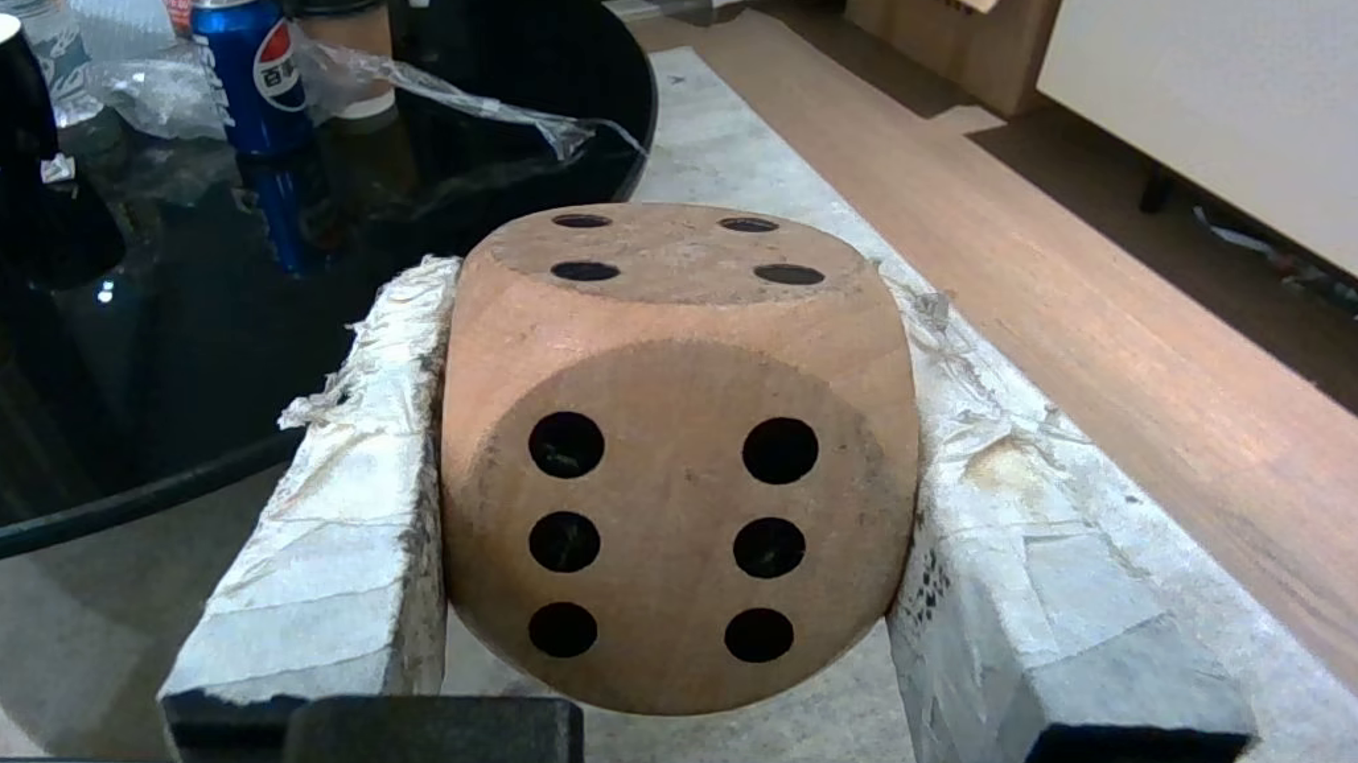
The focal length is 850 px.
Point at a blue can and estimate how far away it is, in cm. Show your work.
Location: (241, 31)
Endpoints: (211, 83), (294, 55)
Size in the image = sqrt((294 - 211)**2 + (83 - 55)**2) = 88 px
True size ~ 6.2 cm
Distance from the camera = focal length * true size / size in the image = 850 * 6.2 / 88 = 59.9 cm
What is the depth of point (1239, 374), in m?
1.030
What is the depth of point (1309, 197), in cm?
102.0
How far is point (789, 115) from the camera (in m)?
1.567
